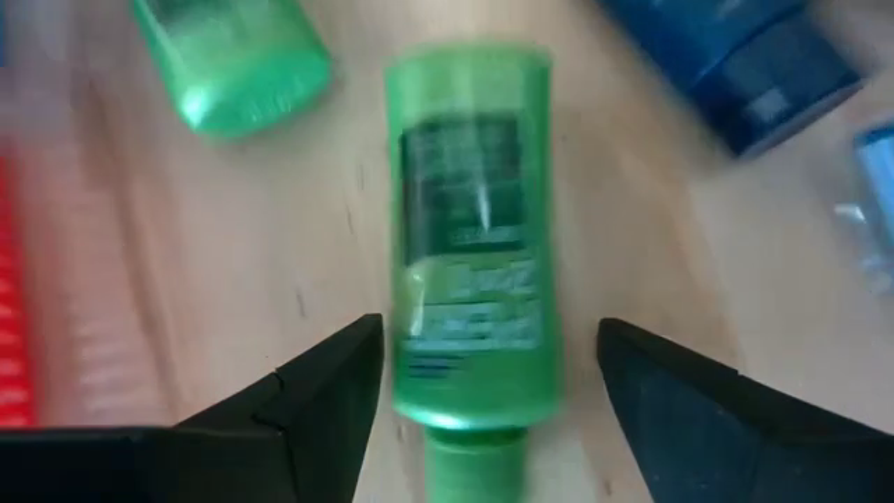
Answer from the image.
(1) What's the straight-line gap from fingertip to the bright green packet located at (468,252) (cm)? No need to be exact. Spell it out.
Solution: Three centimetres.
